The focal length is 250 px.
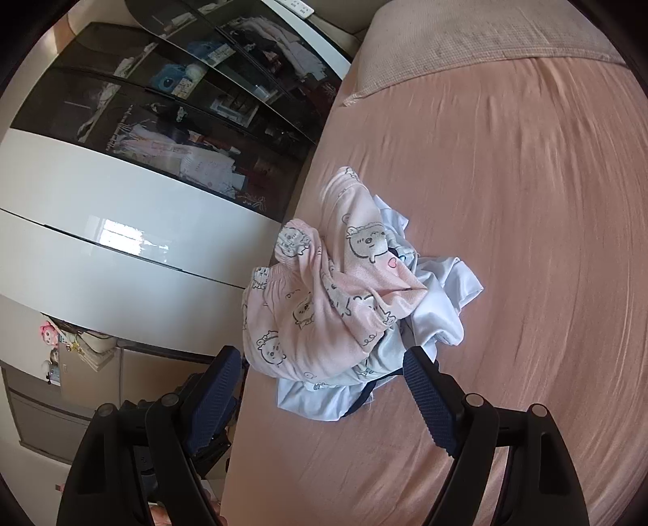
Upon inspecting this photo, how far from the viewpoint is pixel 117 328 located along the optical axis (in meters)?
0.923

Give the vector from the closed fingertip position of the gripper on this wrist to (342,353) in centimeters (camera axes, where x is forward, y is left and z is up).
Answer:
(4.7, -1.3, -1.6)

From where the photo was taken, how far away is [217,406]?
8.4 cm

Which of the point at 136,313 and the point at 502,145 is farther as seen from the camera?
the point at 136,313

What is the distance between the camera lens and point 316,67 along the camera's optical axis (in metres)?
1.190

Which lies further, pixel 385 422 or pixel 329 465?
pixel 329 465

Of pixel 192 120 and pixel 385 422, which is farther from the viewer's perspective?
pixel 192 120

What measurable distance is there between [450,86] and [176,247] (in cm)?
122.4

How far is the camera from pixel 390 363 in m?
0.214

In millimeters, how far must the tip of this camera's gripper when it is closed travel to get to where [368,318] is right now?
47

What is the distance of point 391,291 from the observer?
6.98 inches

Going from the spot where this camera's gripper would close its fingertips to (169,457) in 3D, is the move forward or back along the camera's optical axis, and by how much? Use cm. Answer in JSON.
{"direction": "back", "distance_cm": 8.4}

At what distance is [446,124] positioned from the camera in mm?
273

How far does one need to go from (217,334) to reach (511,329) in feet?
4.484

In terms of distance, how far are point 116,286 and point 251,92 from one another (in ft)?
4.173

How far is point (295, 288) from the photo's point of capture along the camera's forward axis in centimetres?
24.4

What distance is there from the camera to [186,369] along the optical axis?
1.219 m

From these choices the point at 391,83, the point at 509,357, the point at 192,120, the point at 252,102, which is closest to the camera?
the point at 509,357

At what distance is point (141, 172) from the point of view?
2.846 ft

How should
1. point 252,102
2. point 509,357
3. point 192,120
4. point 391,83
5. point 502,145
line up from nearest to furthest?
point 509,357 < point 502,145 < point 391,83 < point 192,120 < point 252,102

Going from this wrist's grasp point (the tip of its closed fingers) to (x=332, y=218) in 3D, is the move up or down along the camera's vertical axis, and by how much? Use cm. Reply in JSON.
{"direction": "up", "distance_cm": 9.1}

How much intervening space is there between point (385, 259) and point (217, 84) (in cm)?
150.1

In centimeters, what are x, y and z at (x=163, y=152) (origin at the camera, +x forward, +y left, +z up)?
(92.6, 79.1, 64.0)

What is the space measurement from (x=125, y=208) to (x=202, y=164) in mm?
452

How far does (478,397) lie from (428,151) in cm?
32.5

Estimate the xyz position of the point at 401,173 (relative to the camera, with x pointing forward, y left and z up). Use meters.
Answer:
(0.316, -0.110, 0.153)

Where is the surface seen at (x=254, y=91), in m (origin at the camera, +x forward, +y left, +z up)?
(1.095, 0.399, 1.107)
